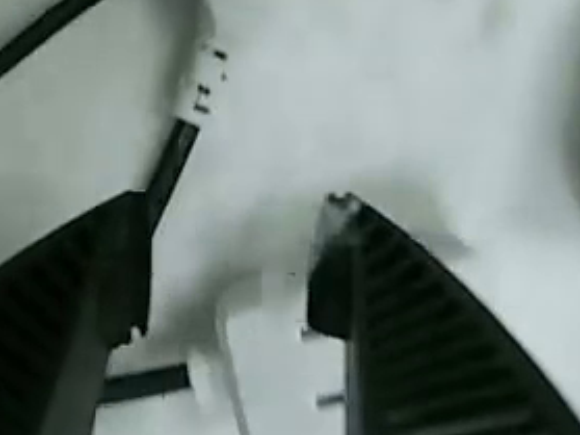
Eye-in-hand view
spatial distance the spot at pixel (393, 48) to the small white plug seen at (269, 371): 6.9 cm.
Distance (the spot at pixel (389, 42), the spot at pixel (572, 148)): 4.2 cm.
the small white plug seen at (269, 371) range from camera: 19.2 cm.
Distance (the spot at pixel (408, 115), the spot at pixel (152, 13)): 5.6 cm.
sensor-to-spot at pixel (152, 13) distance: 19.0 cm.
